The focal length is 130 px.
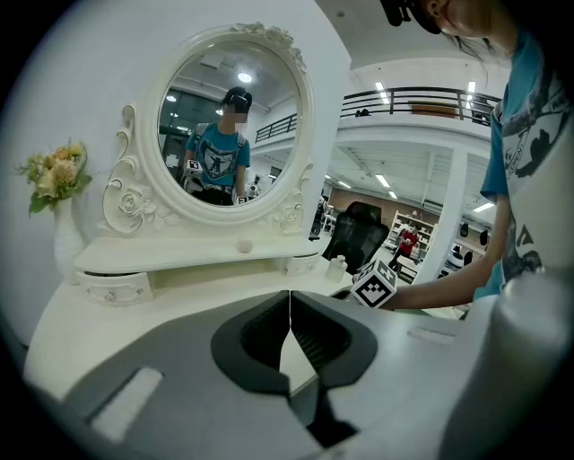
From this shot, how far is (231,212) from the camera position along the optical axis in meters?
0.387

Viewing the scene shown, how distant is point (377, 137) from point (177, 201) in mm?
2901

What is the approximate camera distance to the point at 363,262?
42.95 inches

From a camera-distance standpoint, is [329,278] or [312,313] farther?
[329,278]

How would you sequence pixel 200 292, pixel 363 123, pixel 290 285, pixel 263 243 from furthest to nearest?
pixel 363 123 → pixel 263 243 → pixel 290 285 → pixel 200 292

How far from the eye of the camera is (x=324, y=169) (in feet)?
2.063

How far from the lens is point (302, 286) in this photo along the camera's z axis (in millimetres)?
422

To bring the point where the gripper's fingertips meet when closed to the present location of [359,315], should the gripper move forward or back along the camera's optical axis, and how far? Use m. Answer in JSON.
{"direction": "back", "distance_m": 0.051}

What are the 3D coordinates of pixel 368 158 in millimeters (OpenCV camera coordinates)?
(2151, -1861, 3131)

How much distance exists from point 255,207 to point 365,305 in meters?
0.400

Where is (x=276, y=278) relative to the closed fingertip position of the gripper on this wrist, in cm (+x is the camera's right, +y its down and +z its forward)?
(-4.7, 11.7, 31.9)

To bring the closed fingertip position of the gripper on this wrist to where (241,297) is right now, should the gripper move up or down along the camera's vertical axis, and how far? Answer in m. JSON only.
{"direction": "down", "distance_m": 0.127}

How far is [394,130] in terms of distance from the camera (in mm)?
1639

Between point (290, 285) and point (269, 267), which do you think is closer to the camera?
point (290, 285)

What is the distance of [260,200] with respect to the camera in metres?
0.455

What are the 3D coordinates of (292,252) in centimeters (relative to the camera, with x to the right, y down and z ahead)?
(1.4, 8.2, 44.5)

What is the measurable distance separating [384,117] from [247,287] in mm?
3061

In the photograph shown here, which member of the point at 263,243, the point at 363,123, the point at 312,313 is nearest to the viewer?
the point at 312,313

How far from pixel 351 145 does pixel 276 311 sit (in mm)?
3320

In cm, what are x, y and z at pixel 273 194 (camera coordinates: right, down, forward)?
(-5.5, -11.7, 47.0)

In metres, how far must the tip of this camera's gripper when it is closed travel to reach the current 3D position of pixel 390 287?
0.213

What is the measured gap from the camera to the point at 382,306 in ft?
0.734

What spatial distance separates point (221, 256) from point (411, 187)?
5.200 m

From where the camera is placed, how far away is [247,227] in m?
0.442

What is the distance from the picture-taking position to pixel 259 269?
1.498 feet

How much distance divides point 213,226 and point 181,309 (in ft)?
0.770
